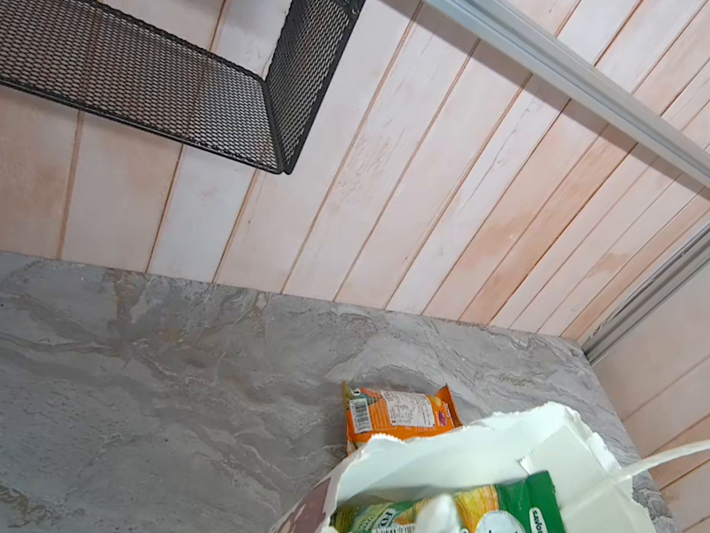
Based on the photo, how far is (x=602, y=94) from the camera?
477mm

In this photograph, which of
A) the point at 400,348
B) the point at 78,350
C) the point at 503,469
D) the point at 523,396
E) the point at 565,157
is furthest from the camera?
the point at 523,396

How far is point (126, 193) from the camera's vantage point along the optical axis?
495mm

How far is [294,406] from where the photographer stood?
517mm

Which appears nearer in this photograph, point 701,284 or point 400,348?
point 400,348

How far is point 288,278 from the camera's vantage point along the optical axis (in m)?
0.608

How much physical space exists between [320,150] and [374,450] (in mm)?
335

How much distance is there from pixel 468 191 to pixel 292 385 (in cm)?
28.6

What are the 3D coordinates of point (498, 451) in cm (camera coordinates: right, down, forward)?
(8.4, 10.1, 26.9)

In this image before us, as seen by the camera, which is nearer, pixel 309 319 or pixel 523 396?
pixel 309 319

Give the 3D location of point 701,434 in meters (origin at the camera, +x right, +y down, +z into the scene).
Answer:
(0.560, 0.254, 0.688)

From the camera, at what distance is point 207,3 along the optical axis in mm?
402

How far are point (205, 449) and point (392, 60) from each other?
0.364 metres

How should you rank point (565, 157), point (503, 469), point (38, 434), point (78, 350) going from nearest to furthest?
point (503, 469) → point (38, 434) → point (78, 350) → point (565, 157)

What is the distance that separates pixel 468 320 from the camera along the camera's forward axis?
749 millimetres

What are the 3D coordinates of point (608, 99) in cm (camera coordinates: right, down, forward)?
(26.9, -16.5, 48.5)

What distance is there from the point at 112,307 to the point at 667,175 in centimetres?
68.3

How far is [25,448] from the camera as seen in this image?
0.406 m

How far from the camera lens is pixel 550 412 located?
0.261 meters

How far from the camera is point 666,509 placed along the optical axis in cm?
66.2

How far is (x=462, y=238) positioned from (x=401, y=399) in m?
0.213

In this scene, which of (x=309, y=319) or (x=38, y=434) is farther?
(x=309, y=319)

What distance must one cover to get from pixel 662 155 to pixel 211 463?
579 mm
